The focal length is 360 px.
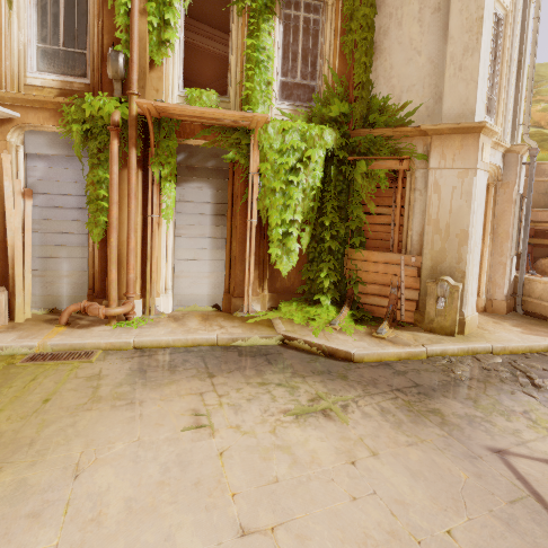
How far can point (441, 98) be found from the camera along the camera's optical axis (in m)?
7.46

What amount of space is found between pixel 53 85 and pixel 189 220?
3.93 metres

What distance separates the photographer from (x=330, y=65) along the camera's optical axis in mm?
8331

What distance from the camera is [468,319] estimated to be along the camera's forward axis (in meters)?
7.70

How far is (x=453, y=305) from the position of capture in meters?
7.45

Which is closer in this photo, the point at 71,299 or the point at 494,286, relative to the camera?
the point at 71,299

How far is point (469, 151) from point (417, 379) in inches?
189

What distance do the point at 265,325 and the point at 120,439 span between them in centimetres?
399

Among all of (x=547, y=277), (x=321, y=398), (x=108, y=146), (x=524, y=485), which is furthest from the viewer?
(x=547, y=277)

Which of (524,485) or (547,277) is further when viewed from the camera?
(547,277)

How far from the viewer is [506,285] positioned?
931cm

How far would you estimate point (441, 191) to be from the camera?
24.6ft

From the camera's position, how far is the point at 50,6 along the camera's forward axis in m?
7.59

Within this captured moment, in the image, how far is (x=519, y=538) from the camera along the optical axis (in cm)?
313

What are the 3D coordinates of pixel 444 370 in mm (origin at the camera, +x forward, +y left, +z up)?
(6357, -3058, -1693)

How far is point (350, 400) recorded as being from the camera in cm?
532

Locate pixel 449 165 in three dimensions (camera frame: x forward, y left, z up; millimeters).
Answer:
(7340, -3827, 2375)

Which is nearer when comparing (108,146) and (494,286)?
(108,146)

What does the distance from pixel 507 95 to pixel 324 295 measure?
7088 millimetres

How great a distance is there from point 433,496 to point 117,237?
7194mm

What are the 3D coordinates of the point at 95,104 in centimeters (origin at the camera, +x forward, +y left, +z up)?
(729, 355, 343)

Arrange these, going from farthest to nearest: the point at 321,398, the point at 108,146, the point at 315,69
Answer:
1. the point at 315,69
2. the point at 108,146
3. the point at 321,398

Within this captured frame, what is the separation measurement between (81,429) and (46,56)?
25.0 ft
